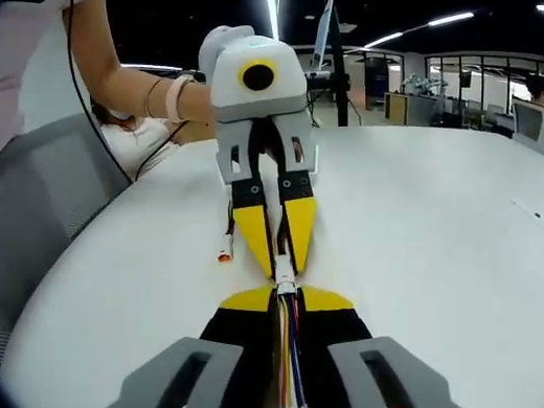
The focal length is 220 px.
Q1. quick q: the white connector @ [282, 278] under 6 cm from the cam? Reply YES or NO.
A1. NO

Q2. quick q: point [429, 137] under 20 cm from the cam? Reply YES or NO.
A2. NO

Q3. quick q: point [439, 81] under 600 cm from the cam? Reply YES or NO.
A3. YES

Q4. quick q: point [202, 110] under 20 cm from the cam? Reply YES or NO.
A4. NO

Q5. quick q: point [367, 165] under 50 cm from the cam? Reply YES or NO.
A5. YES

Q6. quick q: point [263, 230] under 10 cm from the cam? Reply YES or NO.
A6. NO

